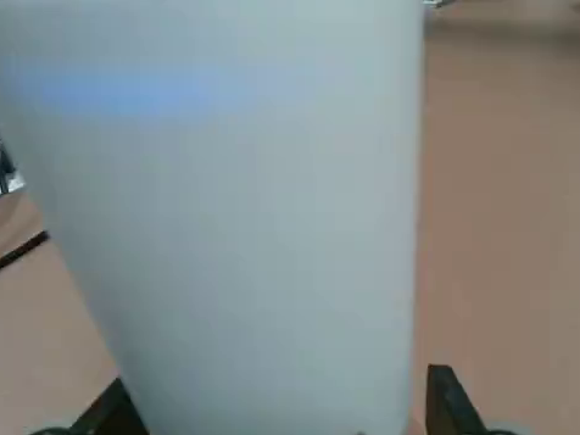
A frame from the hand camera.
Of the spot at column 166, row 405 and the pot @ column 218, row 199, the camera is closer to the pot @ column 218, row 199.
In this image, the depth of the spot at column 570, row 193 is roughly 0.29 m.
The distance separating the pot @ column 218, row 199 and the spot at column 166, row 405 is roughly 0.05 m.
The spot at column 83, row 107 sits 0.06 m from the camera.
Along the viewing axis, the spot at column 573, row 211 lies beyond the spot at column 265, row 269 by 0.20 m.
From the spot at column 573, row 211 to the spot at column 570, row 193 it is 0.02 m.
